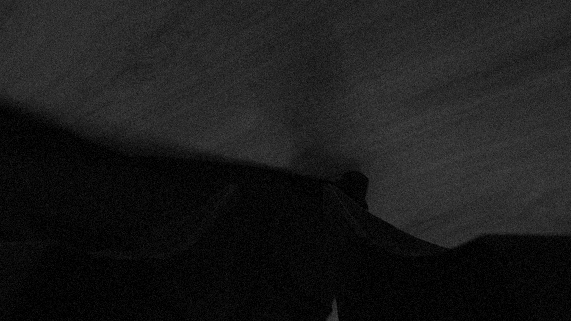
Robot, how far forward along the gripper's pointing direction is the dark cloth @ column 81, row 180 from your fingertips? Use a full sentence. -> Projected onto the approach axis, the distance from the fingertips to the dark cloth @ column 81, row 180 comes to 0.058 metres.
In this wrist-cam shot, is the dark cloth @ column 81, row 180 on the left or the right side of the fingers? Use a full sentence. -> For alignment with the dark cloth @ column 81, row 180, the direction of travel is left.
